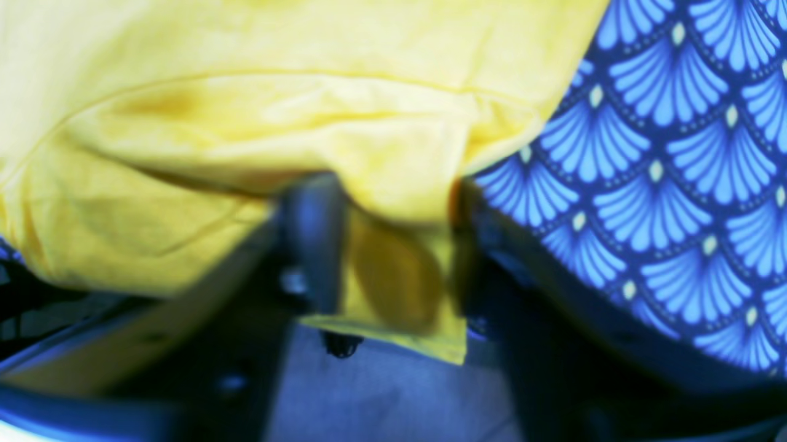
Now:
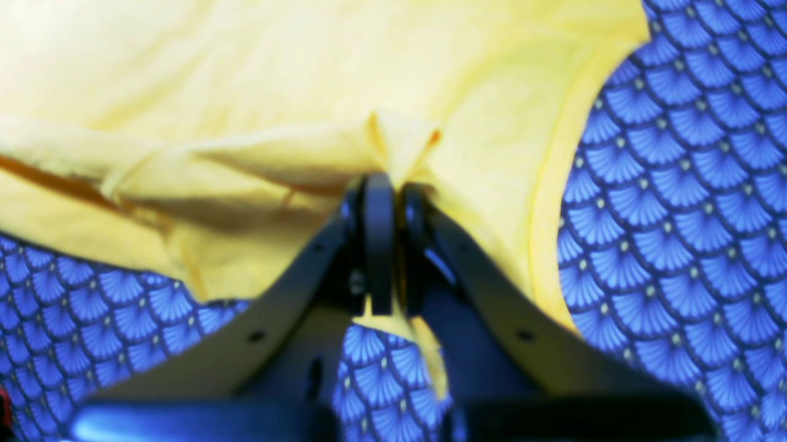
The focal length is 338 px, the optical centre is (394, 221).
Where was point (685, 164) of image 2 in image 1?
out of view
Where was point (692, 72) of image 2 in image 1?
out of view
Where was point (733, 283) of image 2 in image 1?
out of view
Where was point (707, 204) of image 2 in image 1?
out of view
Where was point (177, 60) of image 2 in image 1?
out of view
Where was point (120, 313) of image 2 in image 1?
out of view
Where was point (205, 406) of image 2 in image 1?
on the gripper
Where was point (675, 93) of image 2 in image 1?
out of view
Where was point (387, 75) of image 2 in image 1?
out of view
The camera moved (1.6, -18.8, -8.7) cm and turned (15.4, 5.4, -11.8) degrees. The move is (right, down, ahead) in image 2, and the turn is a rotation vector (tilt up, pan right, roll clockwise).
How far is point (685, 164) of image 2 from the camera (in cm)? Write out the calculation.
Same point in image 1: out of view, so can't triangulate
Depth by eye ~ 20.3 cm
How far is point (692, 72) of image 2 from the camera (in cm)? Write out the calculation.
Same point in image 1: out of view, so can't triangulate
Depth by eye ~ 20.8 cm
